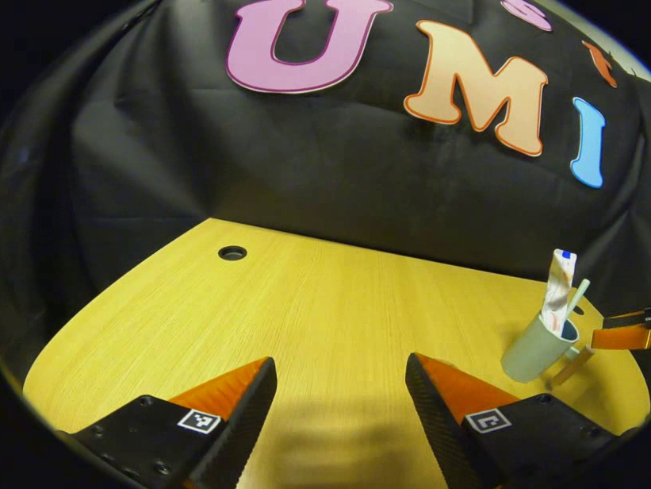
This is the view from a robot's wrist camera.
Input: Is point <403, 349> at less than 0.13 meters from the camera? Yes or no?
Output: no
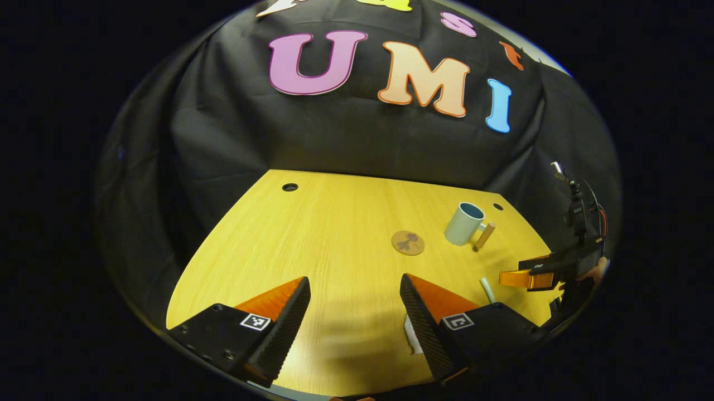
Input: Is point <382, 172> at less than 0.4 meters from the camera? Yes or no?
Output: no
